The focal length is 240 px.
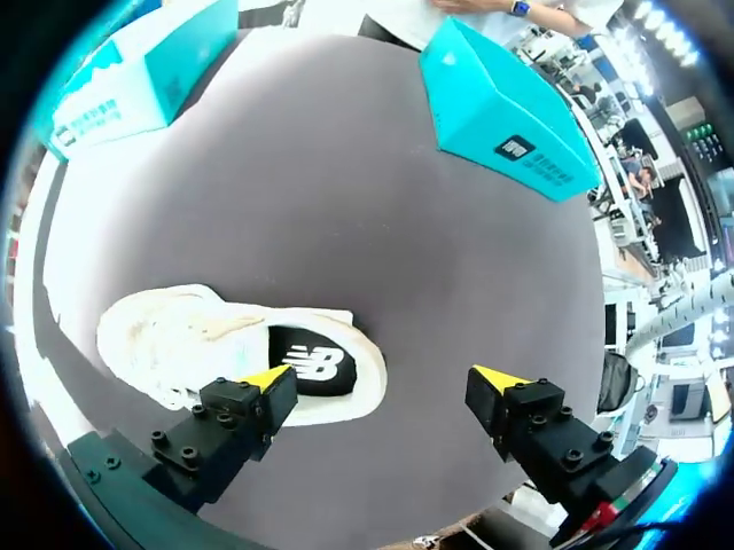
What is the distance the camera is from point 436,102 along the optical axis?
0.316 meters

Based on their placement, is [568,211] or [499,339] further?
[568,211]

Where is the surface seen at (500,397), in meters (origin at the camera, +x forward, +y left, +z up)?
(0.076, -0.044, -0.043)

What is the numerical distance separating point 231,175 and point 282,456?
320mm

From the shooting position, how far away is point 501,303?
330 millimetres

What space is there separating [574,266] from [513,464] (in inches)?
18.11

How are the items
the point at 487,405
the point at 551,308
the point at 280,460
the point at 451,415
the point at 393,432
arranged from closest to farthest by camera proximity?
the point at 487,405 → the point at 280,460 → the point at 393,432 → the point at 451,415 → the point at 551,308

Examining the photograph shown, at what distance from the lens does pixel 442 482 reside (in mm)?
260

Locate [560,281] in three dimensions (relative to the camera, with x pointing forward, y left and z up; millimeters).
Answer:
(408, -371, 1)

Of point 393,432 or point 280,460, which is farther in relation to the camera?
point 393,432

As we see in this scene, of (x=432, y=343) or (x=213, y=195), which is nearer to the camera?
(x=213, y=195)

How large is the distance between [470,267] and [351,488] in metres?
0.335

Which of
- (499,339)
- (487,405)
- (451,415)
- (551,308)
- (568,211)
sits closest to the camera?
(487,405)

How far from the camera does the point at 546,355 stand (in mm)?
365

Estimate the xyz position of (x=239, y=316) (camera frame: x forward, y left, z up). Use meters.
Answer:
(0.193, 0.133, -0.032)

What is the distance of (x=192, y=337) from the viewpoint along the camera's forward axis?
0.181 meters

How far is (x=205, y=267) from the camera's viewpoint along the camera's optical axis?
0.198 metres

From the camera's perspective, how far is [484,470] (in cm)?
28.8

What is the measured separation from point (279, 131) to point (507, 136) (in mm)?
315

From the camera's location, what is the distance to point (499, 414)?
0.075 meters

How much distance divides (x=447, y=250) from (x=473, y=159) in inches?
6.96

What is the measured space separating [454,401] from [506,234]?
269mm

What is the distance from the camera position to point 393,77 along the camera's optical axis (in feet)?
1.053
